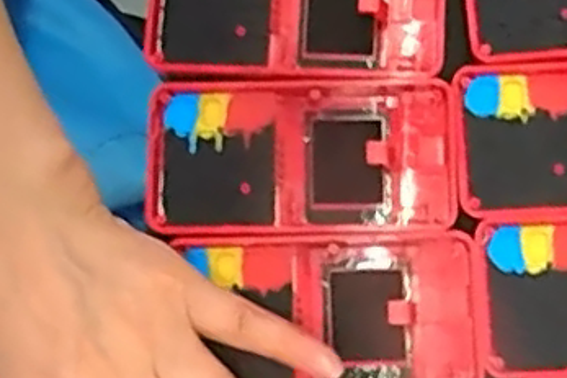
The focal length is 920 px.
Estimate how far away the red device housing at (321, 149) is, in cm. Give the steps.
Opposite edges: (147, 159), (452, 159)
True size ≈ 12.2 cm
Size in pixels = 452 − 147 = 305 px
Depth = focal length × true size ÷ size in pixels = 920 × 12.2 ÷ 305 = 36.8 cm
